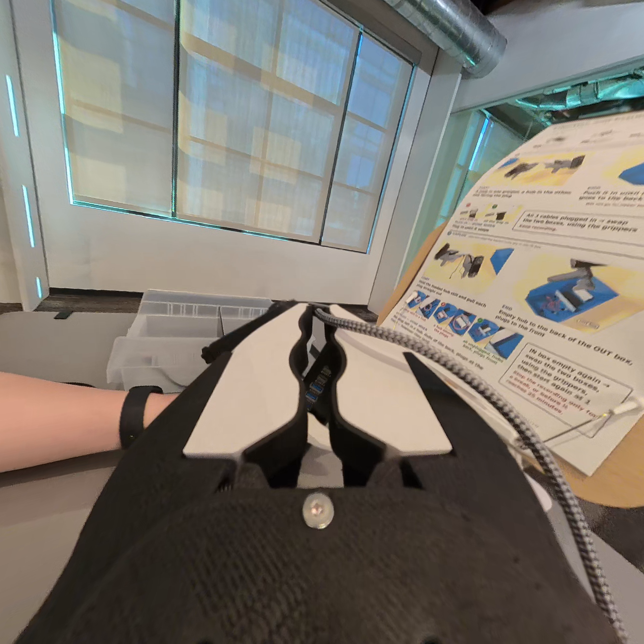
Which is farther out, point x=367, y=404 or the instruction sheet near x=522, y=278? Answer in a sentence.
The instruction sheet near x=522, y=278 sits farther back.
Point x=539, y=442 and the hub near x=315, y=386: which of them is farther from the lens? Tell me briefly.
The hub near x=315, y=386, by depth.
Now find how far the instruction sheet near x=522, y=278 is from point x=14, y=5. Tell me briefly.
Best guess: 312.2 cm.
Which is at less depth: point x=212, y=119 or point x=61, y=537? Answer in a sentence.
Point x=61, y=537 is in front.
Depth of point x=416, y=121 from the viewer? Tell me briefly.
311.8 cm or so.
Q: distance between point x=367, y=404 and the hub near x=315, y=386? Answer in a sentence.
It's about 24.0 cm.
